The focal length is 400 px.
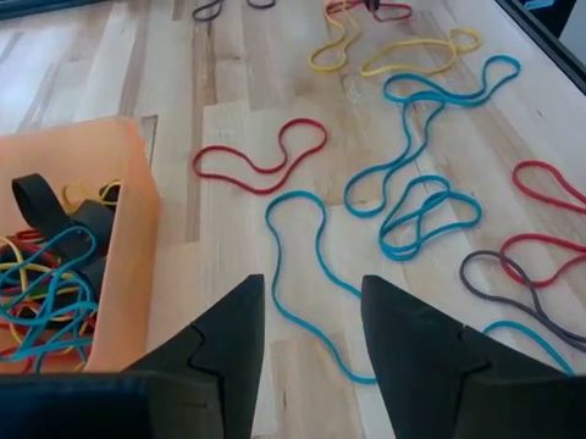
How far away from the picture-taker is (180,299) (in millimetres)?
252

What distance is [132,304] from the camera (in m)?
0.223

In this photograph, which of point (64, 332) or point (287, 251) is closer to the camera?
point (64, 332)

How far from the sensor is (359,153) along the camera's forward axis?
12.37 inches

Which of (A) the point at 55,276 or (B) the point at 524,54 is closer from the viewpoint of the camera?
(A) the point at 55,276

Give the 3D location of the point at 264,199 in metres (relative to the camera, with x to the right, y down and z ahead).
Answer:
(-0.022, -0.015, 0.295)

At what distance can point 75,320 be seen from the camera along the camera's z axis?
222mm

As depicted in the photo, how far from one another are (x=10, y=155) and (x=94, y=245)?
0.329ft

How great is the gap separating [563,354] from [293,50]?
1.143 ft

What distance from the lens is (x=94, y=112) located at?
15.10 inches

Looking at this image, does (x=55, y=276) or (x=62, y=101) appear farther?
(x=62, y=101)

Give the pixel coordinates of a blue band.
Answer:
(305, 261)

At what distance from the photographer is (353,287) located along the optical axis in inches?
9.67

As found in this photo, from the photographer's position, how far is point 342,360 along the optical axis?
220 mm

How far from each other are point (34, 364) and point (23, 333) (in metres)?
0.020

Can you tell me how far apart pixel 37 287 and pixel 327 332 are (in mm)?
175

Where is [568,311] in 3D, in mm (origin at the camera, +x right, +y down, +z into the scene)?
(154, 52, 224)

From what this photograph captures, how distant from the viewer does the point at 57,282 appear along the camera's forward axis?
0.225 meters
